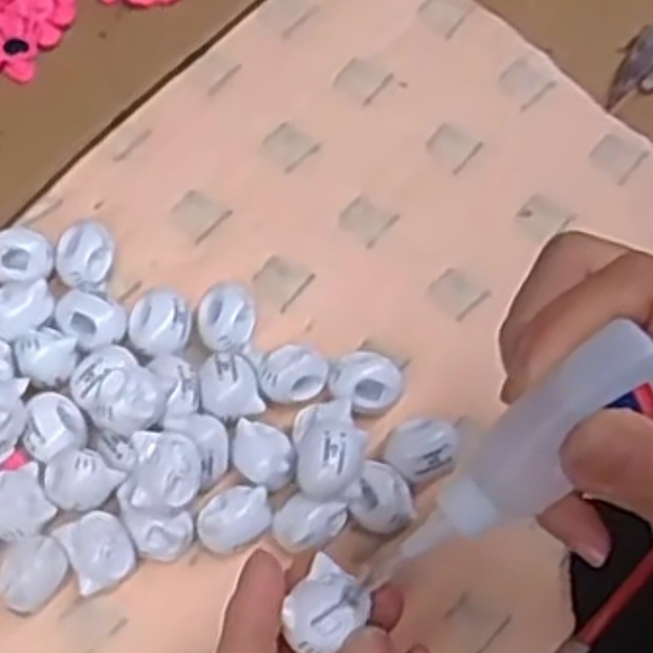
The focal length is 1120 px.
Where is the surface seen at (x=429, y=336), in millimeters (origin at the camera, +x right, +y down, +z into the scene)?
(37, 4, 415)

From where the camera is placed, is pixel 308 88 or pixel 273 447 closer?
pixel 273 447

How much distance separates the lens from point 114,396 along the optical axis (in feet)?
1.17

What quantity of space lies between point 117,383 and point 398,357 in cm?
10.6

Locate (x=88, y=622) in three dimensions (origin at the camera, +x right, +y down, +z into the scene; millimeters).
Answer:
(-78, 97, 357)

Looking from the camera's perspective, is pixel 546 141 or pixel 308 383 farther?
pixel 546 141

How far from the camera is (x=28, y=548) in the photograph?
1.159 feet

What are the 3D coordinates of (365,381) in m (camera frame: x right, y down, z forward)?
(0.013, 0.019, 0.386)

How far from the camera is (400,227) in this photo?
1.425ft

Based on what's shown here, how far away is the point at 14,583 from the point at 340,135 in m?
0.21

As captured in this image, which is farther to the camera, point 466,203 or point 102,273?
point 466,203

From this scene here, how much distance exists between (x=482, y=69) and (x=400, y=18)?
40mm

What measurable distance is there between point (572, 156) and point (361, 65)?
89 millimetres

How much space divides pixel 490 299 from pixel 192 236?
0.368ft

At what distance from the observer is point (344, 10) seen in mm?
474

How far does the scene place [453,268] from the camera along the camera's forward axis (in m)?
0.43

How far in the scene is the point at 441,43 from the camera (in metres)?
0.47

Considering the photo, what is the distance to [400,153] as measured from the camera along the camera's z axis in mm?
450

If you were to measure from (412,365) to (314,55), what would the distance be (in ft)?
0.45

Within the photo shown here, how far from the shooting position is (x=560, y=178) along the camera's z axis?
0.45m

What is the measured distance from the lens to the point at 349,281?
1.385 ft
